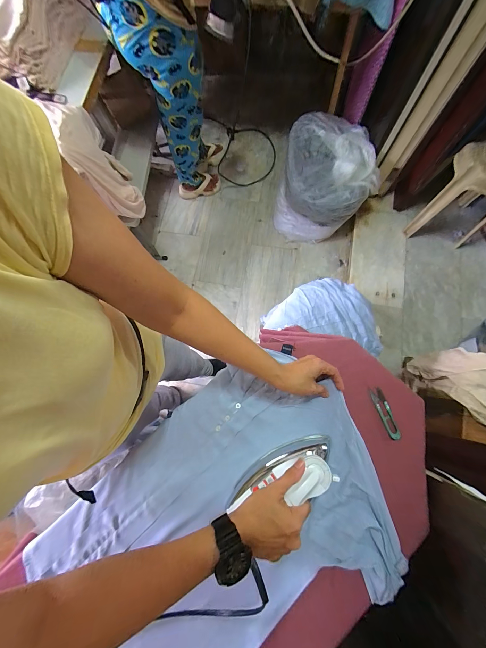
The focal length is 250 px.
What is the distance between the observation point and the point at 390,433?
486mm

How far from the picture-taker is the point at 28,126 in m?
0.161

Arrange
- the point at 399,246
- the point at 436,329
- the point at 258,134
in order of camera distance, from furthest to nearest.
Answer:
the point at 258,134 > the point at 399,246 > the point at 436,329

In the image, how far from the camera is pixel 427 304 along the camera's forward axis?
1.344 meters

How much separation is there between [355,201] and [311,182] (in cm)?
24.2

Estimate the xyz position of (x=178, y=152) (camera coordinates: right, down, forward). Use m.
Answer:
(-0.330, -0.880, 1.279)

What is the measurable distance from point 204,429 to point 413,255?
1.542m

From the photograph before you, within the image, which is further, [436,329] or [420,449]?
[436,329]

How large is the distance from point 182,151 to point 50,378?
4.640 ft

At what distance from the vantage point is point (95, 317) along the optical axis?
0.255 metres

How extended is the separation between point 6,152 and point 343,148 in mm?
1482

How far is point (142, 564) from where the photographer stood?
281 millimetres

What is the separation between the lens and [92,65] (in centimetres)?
95.9

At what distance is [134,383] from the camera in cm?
39.9

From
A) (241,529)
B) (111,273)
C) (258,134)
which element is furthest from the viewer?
(258,134)

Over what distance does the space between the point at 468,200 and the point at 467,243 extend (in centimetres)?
24.0

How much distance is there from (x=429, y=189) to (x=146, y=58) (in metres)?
1.449

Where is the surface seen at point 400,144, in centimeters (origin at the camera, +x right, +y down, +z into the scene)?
(76.9, -87.6, 121.4)

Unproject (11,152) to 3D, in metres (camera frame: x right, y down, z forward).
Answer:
(-0.143, -0.106, 0.153)

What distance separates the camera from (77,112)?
87.6 centimetres

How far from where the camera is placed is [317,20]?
3.710ft

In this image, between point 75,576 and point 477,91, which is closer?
point 75,576

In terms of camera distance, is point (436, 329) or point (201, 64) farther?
point (436, 329)
